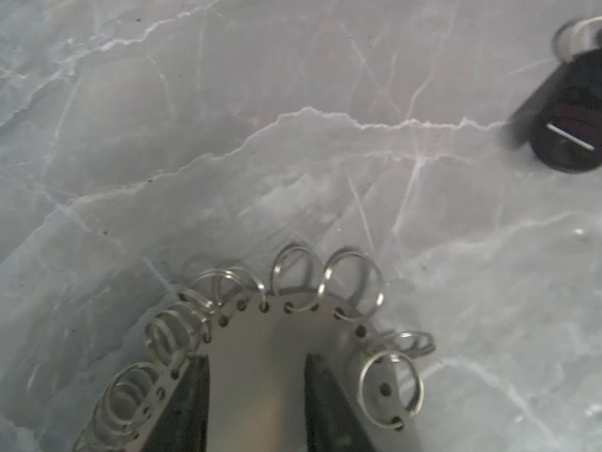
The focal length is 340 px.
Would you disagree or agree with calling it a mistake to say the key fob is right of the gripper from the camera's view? disagree
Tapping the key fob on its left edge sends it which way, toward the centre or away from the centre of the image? away from the centre
